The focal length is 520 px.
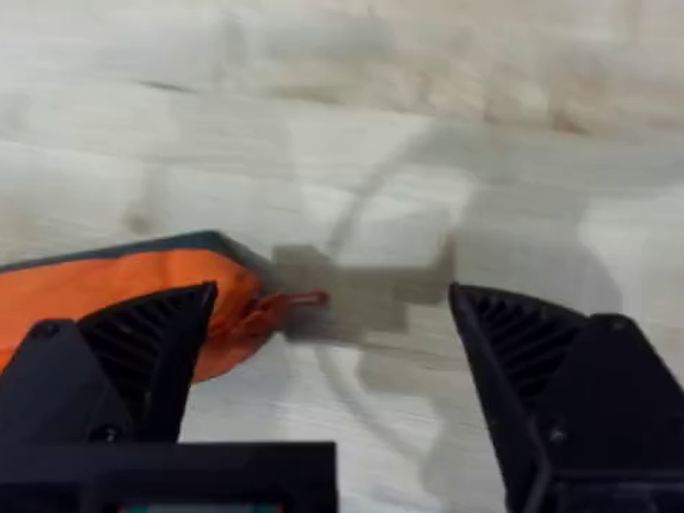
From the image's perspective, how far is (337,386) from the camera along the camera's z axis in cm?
31.4

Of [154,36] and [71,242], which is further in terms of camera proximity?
[71,242]

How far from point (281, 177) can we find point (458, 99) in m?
0.107

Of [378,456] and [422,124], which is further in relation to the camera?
[378,456]

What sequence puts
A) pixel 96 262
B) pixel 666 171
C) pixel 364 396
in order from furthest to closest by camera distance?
pixel 364 396, pixel 96 262, pixel 666 171

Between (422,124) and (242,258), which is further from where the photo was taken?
(242,258)

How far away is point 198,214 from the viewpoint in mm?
313

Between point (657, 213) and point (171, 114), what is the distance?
27.3 cm

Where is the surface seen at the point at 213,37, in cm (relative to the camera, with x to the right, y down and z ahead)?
(-7.4, -12.6, 29.5)

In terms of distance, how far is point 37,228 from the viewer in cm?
33.3

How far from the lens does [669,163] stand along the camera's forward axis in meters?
0.268

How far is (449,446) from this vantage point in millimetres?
307

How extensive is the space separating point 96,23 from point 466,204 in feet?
0.795

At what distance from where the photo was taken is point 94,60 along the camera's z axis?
1.013ft

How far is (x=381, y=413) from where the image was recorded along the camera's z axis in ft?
1.023

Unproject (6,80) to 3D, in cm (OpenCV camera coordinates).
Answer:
(-21.1, -11.1, 32.1)

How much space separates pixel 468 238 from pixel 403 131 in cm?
6.9

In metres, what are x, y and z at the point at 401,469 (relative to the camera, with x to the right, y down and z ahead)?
(0.035, 0.127, 0.314)

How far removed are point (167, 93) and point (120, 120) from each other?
0.035 m

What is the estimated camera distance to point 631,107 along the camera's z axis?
266 mm

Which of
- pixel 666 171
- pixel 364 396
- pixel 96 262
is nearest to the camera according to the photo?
pixel 666 171

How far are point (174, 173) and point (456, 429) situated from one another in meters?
0.226

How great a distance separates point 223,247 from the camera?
1.028 ft
